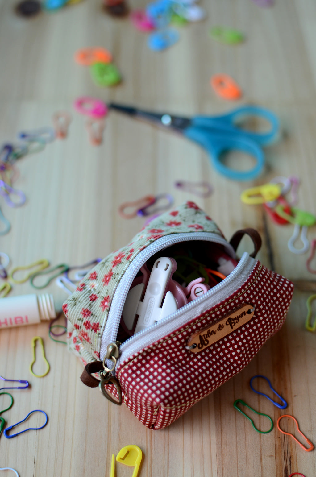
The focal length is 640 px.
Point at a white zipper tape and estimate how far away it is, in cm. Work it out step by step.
Position in the image: (189, 310)
Edge pixels: (116, 362), (255, 261)
Span in pixels = √((255 − 116)² + (362 − 261)²) = 172 px
Real span ≈ 7.6 cm
Depth = focal length × real span ÷ span in pixels = 640 × 7.6 ÷ 172 = 28.3 cm
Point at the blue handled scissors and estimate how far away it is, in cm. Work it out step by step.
Position in the image: (218, 134)
Edge pixels: (108, 105), (271, 141)
Span in pixels = √((271 − 108)² + (141 − 105)²) = 167 px
Real span ≈ 10.6 cm
Depth = focal length × real span ÷ span in pixels = 640 × 10.6 ÷ 167 = 40.6 cm
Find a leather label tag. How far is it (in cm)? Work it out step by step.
Position in the image: (220, 328)
Edge pixels: (189, 348), (254, 307)
Span in pixels = √((254 − 189)² + (348 − 307)²) = 77 px
Real span ≈ 3.4 cm
Depth = focal length × real span ÷ span in pixels = 640 × 3.4 ÷ 77 = 28.3 cm
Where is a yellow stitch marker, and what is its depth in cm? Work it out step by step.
Position in the image: (261, 194)
Edge pixels: (240, 198), (280, 189)
Span in pixels = √((280 − 240)² + (198 − 189)²) = 41 px
Real span ≈ 2.5 cm
Depth = focal length × real span ÷ span in pixels = 640 × 2.5 ÷ 41 = 39.0 cm
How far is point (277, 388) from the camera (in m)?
0.315
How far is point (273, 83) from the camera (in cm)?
44.2
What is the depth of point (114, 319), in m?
0.280
